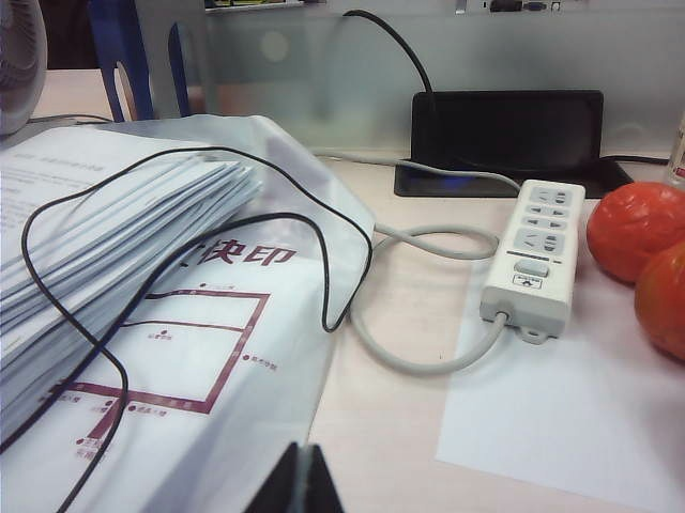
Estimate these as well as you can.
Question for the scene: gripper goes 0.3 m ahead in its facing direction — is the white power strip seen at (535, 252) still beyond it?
No
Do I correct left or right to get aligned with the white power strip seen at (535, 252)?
right
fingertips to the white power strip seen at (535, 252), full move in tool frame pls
Right by 0.143 m, down by 0.092 m and forward by 0.254 m
